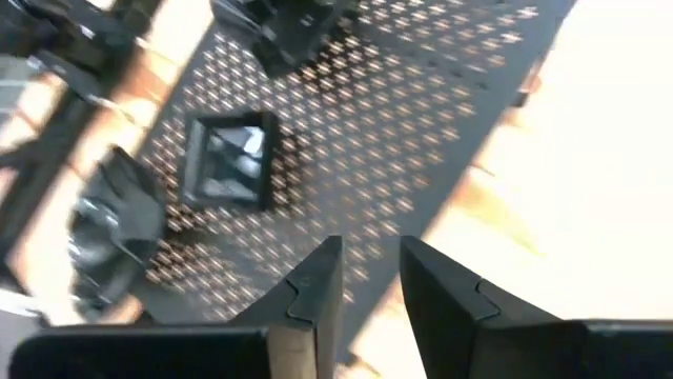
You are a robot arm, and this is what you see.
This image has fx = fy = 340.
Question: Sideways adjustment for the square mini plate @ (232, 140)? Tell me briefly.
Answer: Roughly 84 mm left for the square mini plate.

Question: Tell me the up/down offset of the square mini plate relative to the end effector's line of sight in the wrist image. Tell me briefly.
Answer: Nudge it 7 mm up.

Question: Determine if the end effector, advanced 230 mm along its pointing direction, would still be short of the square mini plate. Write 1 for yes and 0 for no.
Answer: 0

